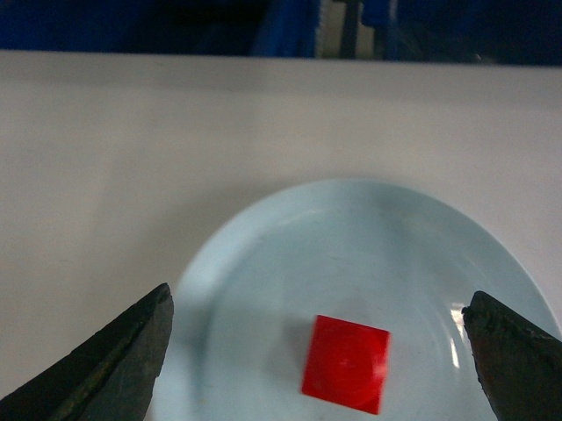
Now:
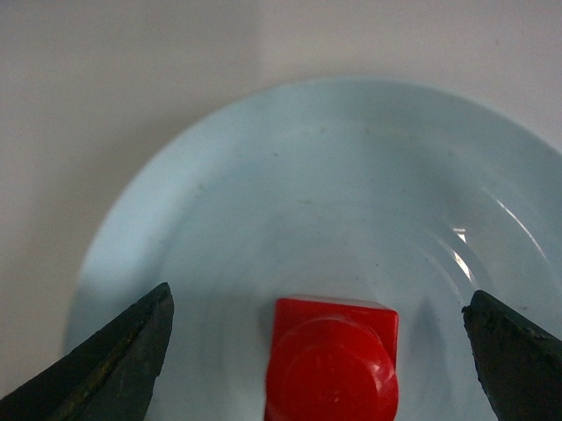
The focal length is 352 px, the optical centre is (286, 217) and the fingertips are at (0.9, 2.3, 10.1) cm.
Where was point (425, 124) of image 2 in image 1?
[421, 216]
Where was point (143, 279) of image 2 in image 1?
[213, 298]
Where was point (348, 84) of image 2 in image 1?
[372, 184]
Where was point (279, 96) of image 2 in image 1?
[325, 186]
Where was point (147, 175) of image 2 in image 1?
[229, 226]
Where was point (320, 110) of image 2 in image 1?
[351, 198]
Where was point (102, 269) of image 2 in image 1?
[188, 287]
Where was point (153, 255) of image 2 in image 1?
[221, 281]
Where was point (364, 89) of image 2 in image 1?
[382, 188]
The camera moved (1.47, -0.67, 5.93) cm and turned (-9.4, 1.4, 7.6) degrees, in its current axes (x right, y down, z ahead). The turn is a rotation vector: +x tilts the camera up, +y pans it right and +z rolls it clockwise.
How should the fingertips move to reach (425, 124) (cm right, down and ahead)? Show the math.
In image 1: (421, 216)
Lens distortion: small
Without the rotation = (421, 216) rotated by (9.4, -1.4, -7.6) degrees = (408, 141)
Disparity in x = 408 - 425 = -17 px
Pixels from centre = 408 - 286 = 122 px
Depth = (focal length * move right - pixels from centre * move ahead) / disparity = (352 * 1.47 - 122 * 5.93) / (-17) = (517.44 - 723.46) / (-17) = -206.02 / (-17) = 12.1 cm
Right of the camera = (x - centre x) * depth / focal length = (425 - 286) * 12.1 / 352 = 4.8 cm
Down from the camera = (y - centre y) * depth / focal length = (124 - 217) * 12.1 / 352 = -3.2 cm
From the fingertips = (right, down, depth) - fingertips = (4.8, -3.2, 12.1) - (0.9, 2.3, 10.1) = (3.9, -5.5, 2.0) cm
Between the fingers? no
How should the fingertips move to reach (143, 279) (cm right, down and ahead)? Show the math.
In image 1: (213, 298)
Lens distortion: small
Without the rotation = (213, 298) rotated by (9.4, -1.4, -7.6) degrees = (213, 249)
Disparity in x = 213 - 143 = 70 px
Pixels from centre = 213 - 286 = -73 px
Depth = (focal length * move right - pixels from centre * move ahead) / disparity = (352 * 1.47 - (-73) * 5.93) / 70 = (517.44 - (-432.89)) / 70 = 950.33 / 70 = 13.6 cm
Right of the camera = (x - centre x) * depth / focal length = (143 - 286) * 13.6 / 352 = -5.5 cm
Down from the camera = (y - centre y) * depth / focal length = (279 - 217) * 13.6 / 352 = 2.4 cm
From the fingertips = (right, down, depth) - fingertips = (-5.5, 2.4, 13.6) - (0.9, 2.3, 10.1) = (-6.4, 0.1, 3.5) cm
Between the fingers? no
